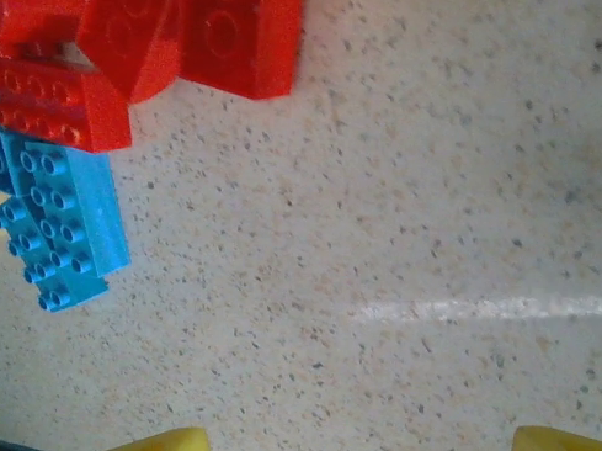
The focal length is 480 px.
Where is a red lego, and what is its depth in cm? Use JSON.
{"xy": [240, 25], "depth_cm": 13.9}
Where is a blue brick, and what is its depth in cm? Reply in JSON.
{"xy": [64, 290], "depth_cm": 25.1}
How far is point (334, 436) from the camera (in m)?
0.22
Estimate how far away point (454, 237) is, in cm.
15.7
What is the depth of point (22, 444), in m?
0.43
